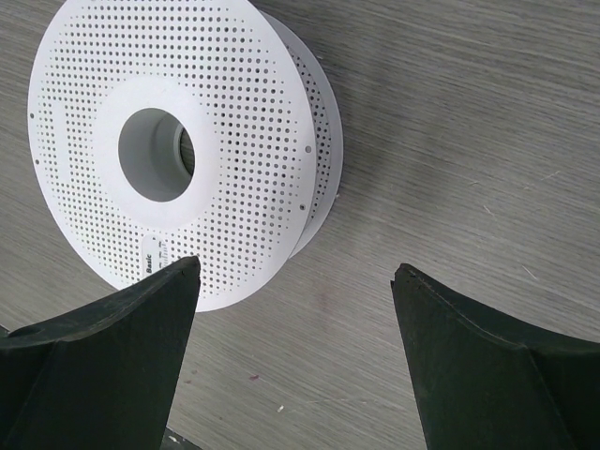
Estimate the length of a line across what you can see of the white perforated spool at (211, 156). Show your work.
Physical size ~ 20.8 cm
Edge pixels: (31, 156), (342, 156)
Size in the image = 342 - 31 = 311 px
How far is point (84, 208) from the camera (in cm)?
24.2
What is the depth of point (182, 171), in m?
0.285
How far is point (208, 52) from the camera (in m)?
0.188
